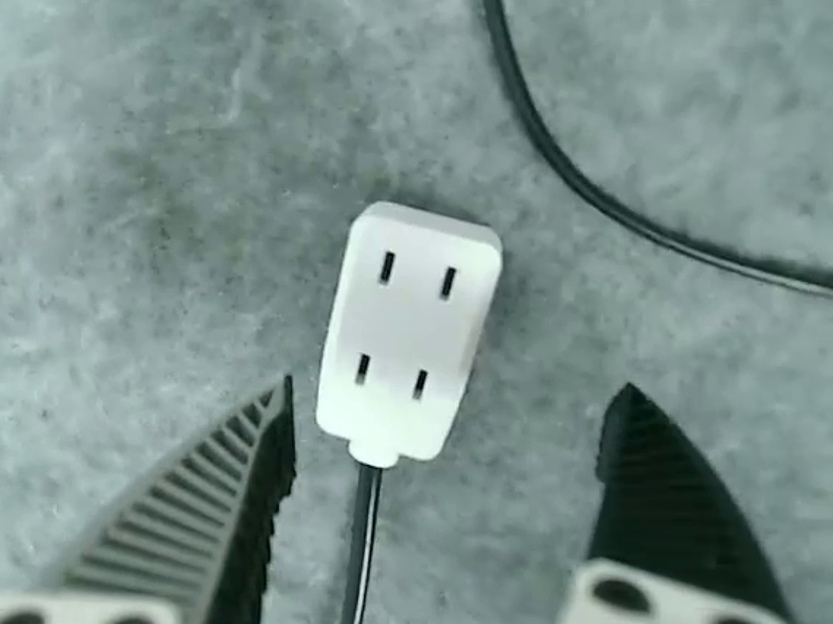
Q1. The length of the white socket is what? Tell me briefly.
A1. Taking its longest dimension, the white socket measures about 5.6 cm.

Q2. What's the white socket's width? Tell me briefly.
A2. From the image, the width of the white socket is estimated at 3.1 cm.

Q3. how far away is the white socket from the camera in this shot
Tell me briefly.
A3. The z-distance from the camera to the white socket is 13.5 cm.

